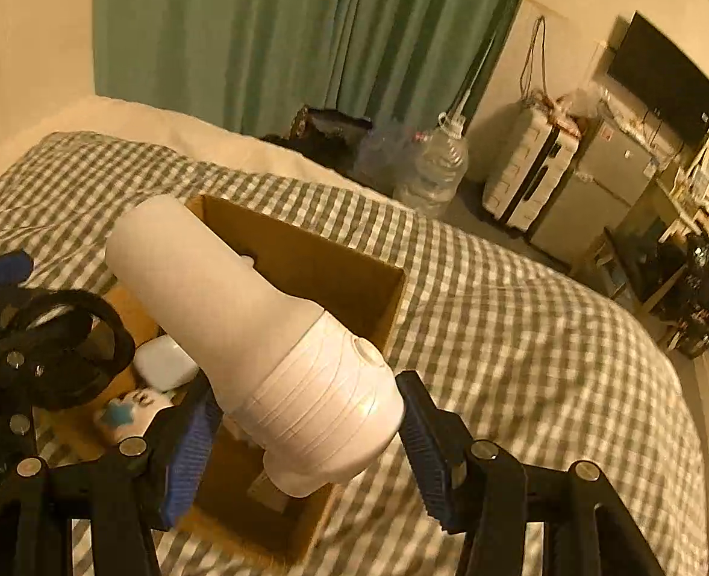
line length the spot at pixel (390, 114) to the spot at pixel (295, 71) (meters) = 0.696
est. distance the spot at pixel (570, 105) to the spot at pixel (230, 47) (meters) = 1.621
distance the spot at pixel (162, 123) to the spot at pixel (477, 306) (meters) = 0.647
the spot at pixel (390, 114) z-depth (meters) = 2.069
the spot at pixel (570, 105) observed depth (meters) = 1.510
